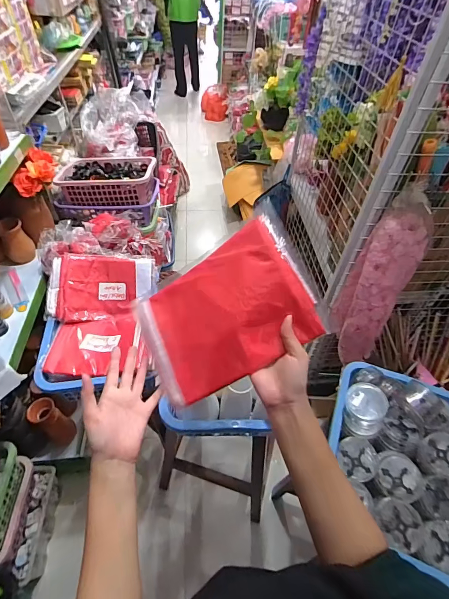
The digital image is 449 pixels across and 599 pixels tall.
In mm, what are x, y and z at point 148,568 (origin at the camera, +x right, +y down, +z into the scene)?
(-279, 990, 1218)

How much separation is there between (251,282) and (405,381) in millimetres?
632

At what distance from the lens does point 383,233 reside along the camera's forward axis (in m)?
0.89

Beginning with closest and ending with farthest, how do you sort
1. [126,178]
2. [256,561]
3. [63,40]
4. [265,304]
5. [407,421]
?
[265,304] → [407,421] → [256,561] → [126,178] → [63,40]

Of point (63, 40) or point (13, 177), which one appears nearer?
point (13, 177)

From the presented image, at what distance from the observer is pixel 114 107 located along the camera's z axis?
1929 mm

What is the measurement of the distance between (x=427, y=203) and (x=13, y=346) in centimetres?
131.6

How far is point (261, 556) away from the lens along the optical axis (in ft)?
4.16

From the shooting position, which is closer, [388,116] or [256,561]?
[388,116]

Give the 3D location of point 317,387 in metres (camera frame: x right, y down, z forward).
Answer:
(0.447, 0.421, 1.585)

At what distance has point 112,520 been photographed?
0.40 m

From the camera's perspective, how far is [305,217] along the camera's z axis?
154.3 cm

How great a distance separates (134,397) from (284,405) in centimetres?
21.6

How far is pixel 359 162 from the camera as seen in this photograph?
103.1cm

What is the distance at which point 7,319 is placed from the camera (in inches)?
45.14

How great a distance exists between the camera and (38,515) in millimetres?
1191

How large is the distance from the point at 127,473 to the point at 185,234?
2392 mm

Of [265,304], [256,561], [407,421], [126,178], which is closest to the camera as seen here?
[265,304]

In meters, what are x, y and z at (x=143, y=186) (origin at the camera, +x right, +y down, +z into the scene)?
(-0.363, -0.505, 1.483)

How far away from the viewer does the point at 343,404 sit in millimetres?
800

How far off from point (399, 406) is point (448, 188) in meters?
0.59

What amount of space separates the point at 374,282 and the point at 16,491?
1.32 meters

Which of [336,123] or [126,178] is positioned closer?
[336,123]
